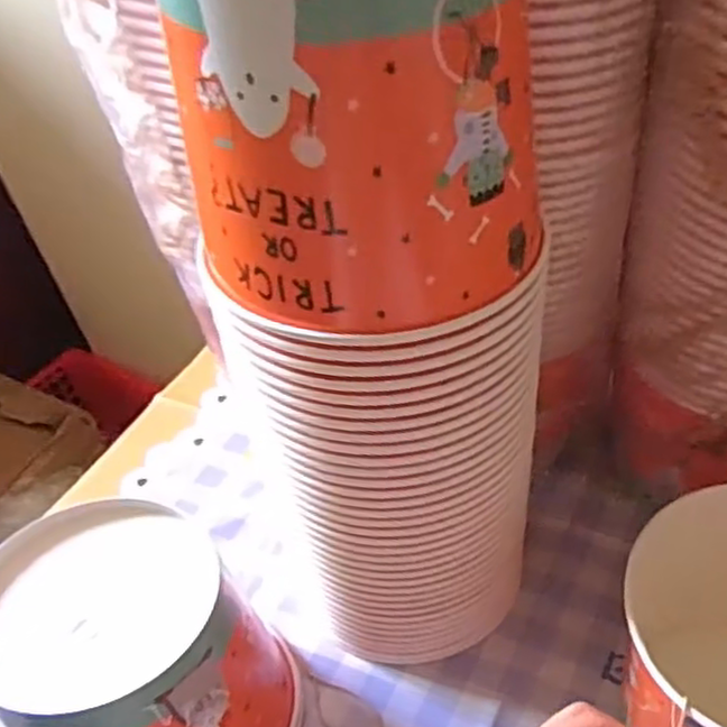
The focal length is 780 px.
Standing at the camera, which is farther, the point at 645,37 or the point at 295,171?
the point at 645,37

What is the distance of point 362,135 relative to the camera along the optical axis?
0.290 metres

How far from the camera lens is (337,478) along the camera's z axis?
0.396 metres

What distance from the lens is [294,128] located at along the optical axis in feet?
0.968

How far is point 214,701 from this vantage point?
39.2 centimetres

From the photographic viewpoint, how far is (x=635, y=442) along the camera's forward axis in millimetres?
528

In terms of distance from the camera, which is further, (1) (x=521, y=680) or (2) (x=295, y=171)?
(1) (x=521, y=680)

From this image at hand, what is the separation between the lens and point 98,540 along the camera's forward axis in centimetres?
43.4

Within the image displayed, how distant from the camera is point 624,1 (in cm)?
38.3

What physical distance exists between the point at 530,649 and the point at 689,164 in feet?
1.022

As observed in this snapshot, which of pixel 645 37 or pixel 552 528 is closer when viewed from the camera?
pixel 645 37

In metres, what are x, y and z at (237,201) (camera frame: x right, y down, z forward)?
(-0.045, -0.057, 0.326)

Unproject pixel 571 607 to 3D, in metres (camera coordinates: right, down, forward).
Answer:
(0.149, 0.174, 0.519)

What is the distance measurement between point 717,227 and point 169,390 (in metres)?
0.495

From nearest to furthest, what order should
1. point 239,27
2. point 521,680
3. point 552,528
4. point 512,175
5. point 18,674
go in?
point 239,27
point 512,175
point 18,674
point 521,680
point 552,528

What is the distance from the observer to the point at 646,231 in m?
0.462

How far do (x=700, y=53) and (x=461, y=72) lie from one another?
0.152 metres

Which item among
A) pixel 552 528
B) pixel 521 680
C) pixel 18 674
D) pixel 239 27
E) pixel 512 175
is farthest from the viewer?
pixel 552 528

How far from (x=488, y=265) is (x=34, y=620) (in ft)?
0.933

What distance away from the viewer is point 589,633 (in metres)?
0.503

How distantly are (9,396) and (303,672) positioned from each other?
693 millimetres

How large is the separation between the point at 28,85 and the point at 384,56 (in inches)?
35.48

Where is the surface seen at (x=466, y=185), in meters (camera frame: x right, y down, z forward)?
(0.041, -0.063, 0.310)
